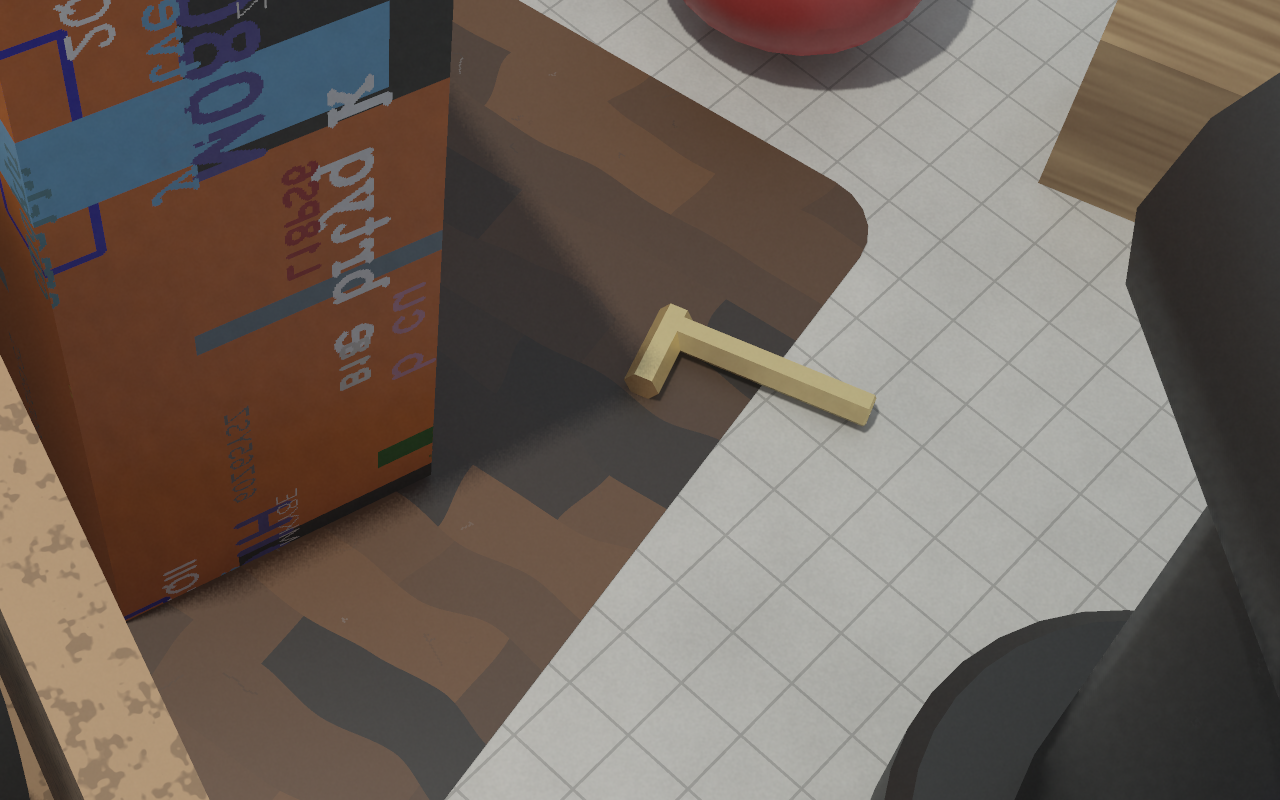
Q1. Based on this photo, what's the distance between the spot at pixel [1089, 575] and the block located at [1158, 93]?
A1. 101 millimetres

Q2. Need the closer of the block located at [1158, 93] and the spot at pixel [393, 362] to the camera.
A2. The spot at pixel [393, 362]

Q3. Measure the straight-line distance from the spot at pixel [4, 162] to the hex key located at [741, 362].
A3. 180 millimetres

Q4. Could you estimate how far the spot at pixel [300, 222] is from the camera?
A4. 313 millimetres

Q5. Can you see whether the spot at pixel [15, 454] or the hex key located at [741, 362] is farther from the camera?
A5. The hex key located at [741, 362]

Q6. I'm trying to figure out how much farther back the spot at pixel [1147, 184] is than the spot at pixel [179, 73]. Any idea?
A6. 177 millimetres

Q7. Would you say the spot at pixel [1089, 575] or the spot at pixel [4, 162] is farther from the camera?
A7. The spot at pixel [1089, 575]

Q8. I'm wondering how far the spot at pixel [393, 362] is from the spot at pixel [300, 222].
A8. 54 millimetres

